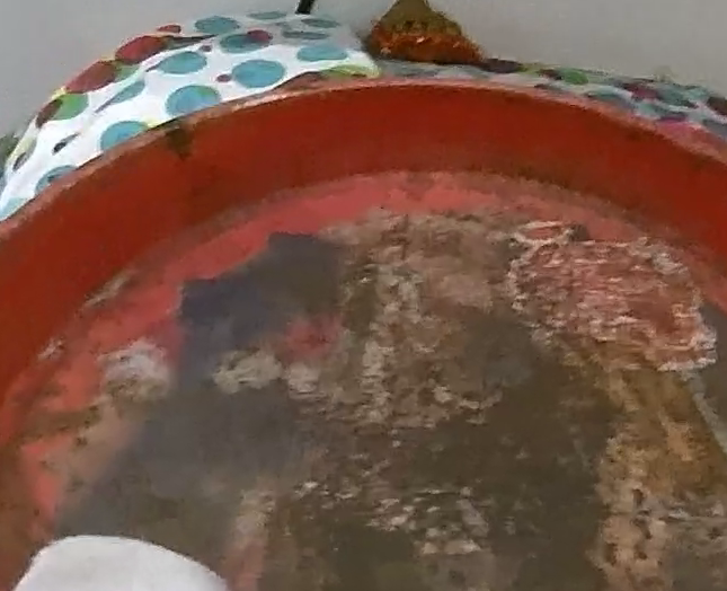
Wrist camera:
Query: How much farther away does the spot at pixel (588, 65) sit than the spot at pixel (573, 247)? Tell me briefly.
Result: The spot at pixel (588, 65) is farther by 160 mm.
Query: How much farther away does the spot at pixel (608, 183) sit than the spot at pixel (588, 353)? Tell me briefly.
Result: The spot at pixel (608, 183) is farther by 61 mm.
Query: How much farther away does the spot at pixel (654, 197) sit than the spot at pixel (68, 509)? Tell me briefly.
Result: The spot at pixel (654, 197) is farther by 107 mm.
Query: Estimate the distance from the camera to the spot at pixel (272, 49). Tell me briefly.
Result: Around 331 mm.
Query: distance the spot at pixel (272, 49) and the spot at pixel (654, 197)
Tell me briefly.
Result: It's about 187 mm.
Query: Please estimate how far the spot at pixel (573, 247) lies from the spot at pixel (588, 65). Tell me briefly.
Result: About 217 mm apart.
